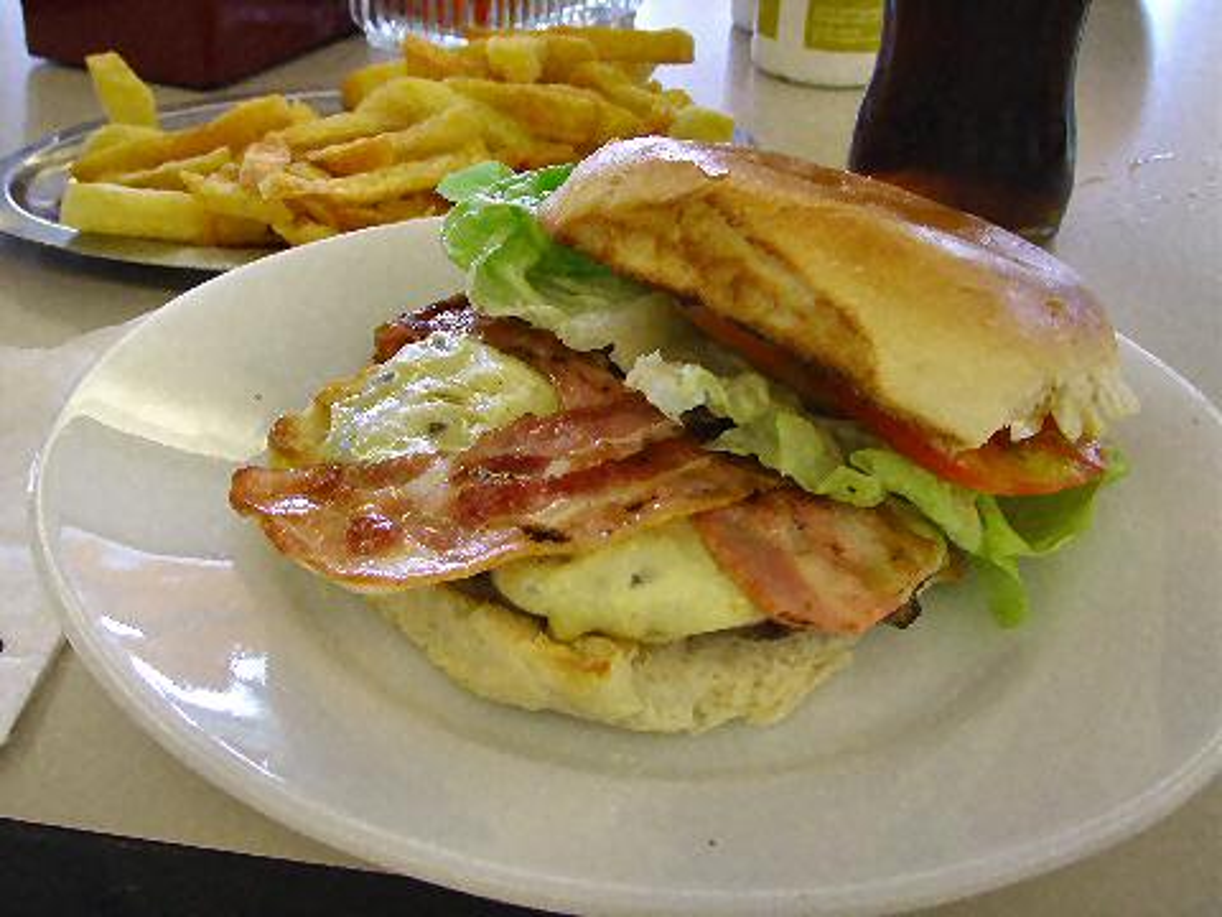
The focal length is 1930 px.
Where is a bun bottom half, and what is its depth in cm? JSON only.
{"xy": [612, 663], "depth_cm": 34.0}
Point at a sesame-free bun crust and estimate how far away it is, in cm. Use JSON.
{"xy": [856, 281], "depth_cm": 36.0}
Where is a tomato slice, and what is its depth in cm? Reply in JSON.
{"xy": [917, 444], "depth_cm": 37.1}
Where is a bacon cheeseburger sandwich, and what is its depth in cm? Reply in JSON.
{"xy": [696, 429], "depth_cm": 38.2}
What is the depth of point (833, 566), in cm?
35.7
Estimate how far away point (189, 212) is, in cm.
50.6
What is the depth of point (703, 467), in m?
0.370
